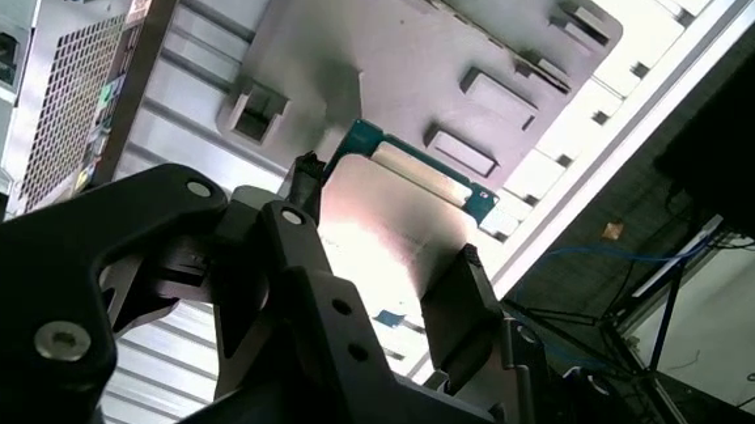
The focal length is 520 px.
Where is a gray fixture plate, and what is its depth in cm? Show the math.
Position in the image: (338, 22)
Opposite edges: (252, 43), (588, 78)
Span in the image = √((588 − 252)² + (78 − 43)²) = 338 px
Physical span ≈ 23.5 cm
Distance from the camera = focal length × physical span ÷ span in the image = 520 × 23.5 ÷ 338 = 36.2 cm
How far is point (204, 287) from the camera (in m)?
0.113
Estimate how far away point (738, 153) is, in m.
1.062
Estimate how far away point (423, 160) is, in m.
0.165
